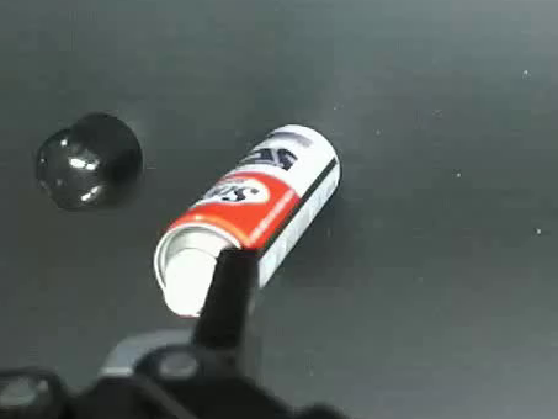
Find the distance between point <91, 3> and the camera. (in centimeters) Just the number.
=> 55.6
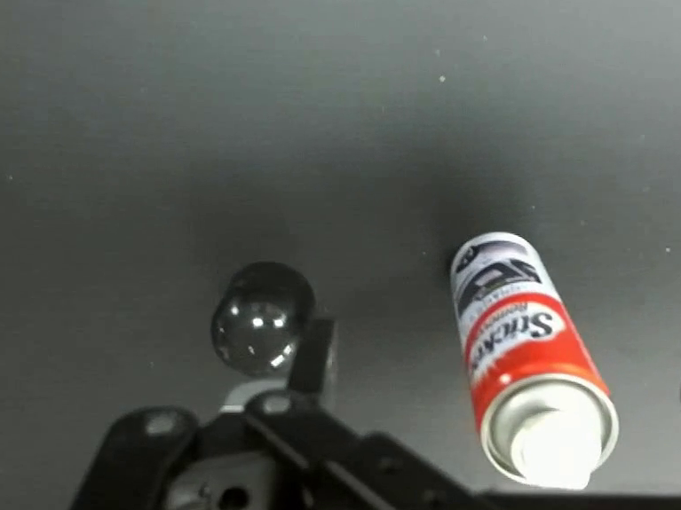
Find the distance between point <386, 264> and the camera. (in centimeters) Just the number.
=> 37.5
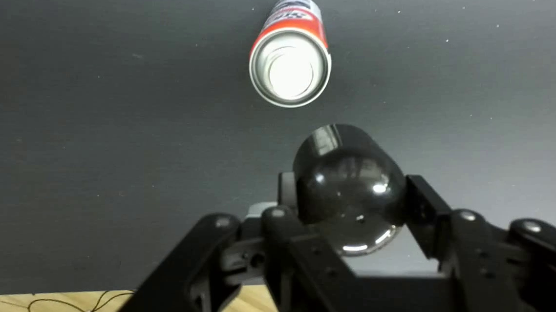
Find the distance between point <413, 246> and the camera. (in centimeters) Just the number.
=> 48.4
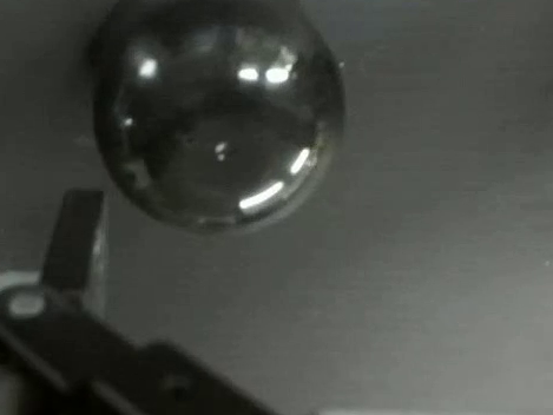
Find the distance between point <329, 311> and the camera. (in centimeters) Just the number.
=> 24.9
